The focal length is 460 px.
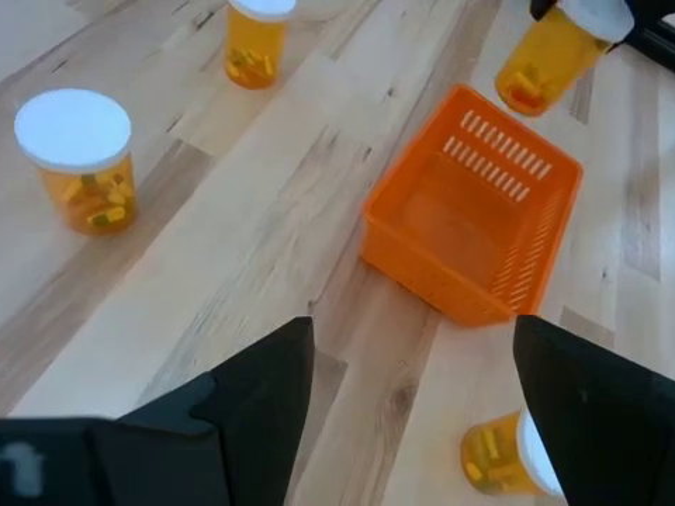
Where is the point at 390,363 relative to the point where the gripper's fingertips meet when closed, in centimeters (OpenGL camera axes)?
(1.2, -4.6, -16.2)

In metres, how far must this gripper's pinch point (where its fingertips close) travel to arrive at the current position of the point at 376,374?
0.16

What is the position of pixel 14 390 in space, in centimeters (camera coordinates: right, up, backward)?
(-14.6, -6.2, -21.8)

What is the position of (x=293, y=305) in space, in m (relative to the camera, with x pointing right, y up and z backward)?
(-0.026, -0.031, -0.272)

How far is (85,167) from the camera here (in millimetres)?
208

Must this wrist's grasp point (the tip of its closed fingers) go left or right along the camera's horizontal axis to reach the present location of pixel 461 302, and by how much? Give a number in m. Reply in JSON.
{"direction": "right", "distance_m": 0.055}

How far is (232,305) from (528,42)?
0.22 meters

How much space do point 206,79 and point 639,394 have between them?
1.116 feet

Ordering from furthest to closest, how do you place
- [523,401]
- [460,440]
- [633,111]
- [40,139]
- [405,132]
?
[633,111], [405,132], [523,401], [460,440], [40,139]

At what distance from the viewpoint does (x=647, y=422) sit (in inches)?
2.25

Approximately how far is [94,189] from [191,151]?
0.286ft

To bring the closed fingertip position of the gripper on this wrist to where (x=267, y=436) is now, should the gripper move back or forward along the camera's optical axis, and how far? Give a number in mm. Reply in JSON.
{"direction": "back", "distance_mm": 32}

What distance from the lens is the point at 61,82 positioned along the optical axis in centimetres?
30.3

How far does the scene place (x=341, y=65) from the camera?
1.260 ft

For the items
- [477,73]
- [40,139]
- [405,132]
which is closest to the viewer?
[40,139]

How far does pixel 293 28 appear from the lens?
15.36 inches

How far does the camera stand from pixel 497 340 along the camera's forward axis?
296 mm

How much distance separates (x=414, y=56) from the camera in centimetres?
41.8

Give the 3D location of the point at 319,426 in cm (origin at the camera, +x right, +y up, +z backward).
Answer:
(-0.9, -9.2, -24.3)

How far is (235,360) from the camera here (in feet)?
0.27

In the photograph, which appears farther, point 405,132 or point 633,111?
point 633,111

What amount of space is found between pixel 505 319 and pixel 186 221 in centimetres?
19.5

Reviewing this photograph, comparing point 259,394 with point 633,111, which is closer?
point 259,394

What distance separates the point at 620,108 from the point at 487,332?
1.161 ft

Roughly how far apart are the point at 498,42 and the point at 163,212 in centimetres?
38.9

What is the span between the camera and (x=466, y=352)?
286 mm

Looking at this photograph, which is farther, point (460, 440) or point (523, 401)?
point (523, 401)
